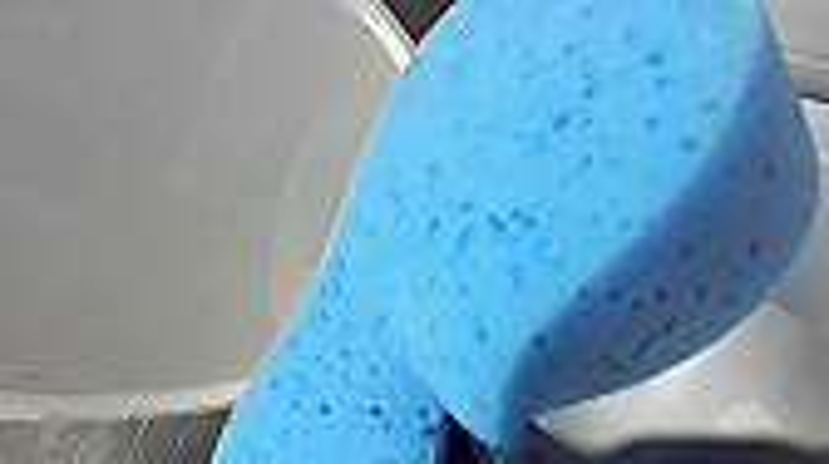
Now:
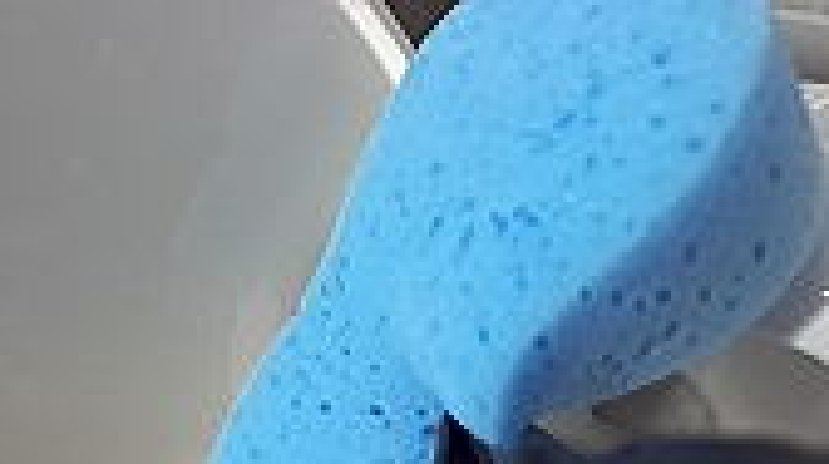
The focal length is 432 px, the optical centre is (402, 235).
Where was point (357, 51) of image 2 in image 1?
[383, 63]
